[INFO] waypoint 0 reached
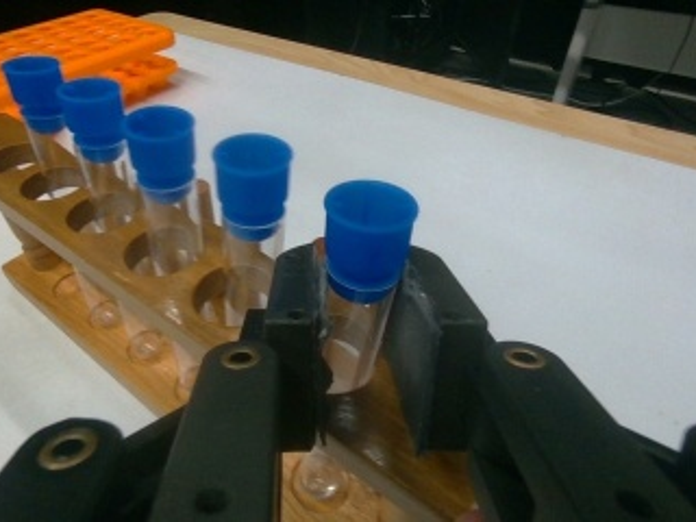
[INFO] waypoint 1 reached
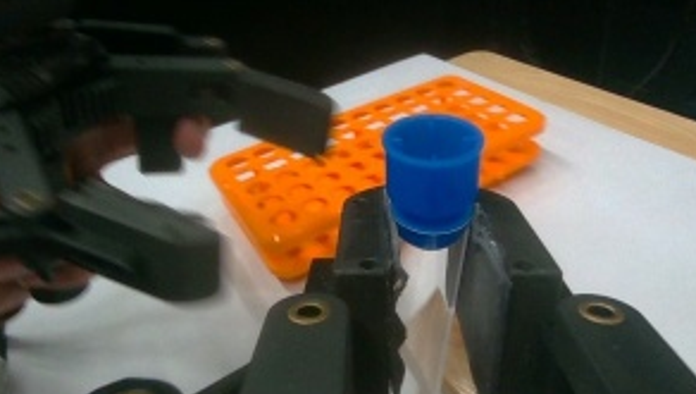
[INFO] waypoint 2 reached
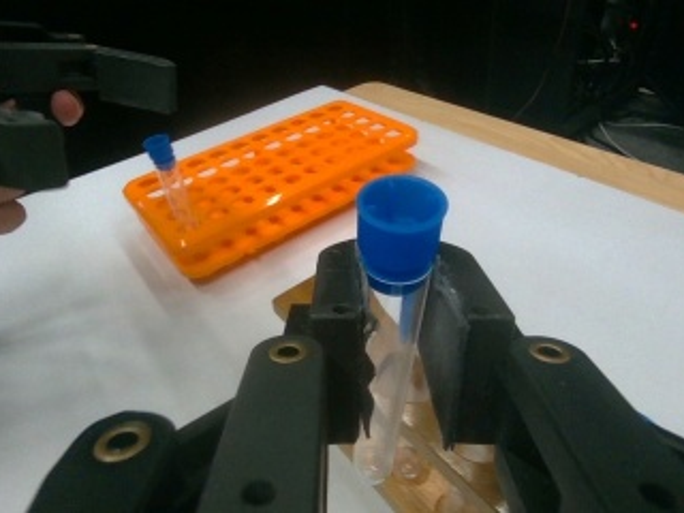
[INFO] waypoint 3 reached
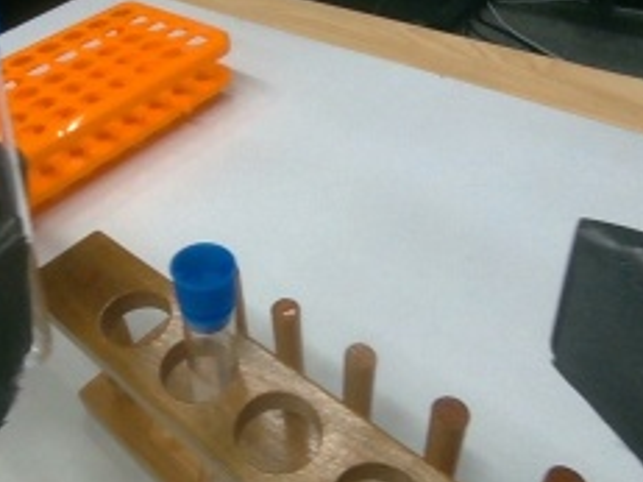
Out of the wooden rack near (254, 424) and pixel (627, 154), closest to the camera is the wooden rack near (254, 424).
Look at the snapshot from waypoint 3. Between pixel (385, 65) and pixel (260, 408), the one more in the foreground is pixel (260, 408).
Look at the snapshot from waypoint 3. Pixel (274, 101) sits 0.43 m from the camera.
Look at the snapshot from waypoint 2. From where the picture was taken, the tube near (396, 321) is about 0.08 m away.
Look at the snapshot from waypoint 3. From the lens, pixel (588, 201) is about 0.34 m away.
